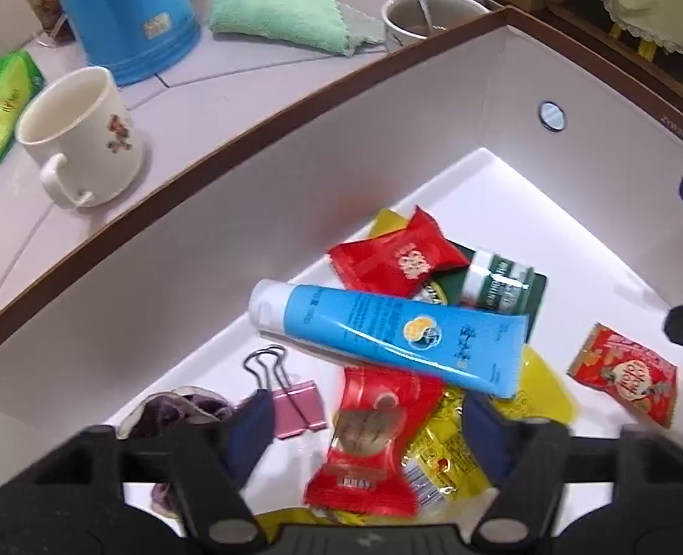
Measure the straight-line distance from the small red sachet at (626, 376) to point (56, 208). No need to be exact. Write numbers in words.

seventeen inches

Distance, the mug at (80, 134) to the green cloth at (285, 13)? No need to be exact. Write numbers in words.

nine inches

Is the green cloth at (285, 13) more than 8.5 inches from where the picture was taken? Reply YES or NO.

YES

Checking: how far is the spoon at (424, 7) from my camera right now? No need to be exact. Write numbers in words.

thirteen inches

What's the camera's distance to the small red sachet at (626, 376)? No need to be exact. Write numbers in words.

eight inches

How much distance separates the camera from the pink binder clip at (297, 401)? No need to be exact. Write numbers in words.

nine inches

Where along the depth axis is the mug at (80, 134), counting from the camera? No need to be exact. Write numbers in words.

ten inches

